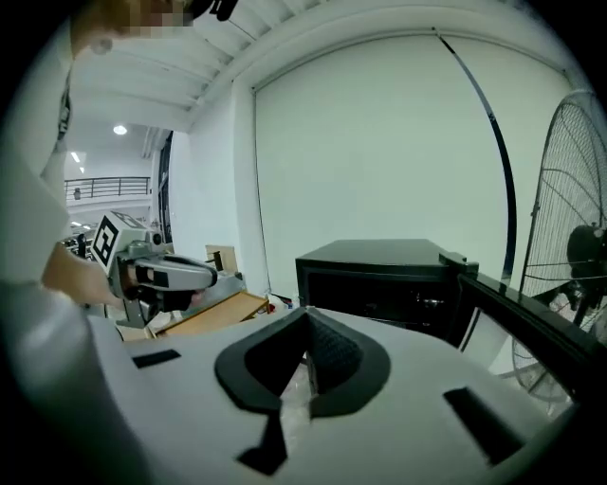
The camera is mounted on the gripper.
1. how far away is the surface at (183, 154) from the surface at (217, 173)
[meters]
1.331 meters
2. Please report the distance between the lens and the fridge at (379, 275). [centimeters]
26.9 centimeters
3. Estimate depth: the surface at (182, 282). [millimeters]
139 millimeters
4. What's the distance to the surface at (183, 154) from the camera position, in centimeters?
160.6 centimeters
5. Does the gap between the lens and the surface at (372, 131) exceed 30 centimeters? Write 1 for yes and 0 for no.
1
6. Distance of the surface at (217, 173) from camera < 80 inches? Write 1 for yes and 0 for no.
1
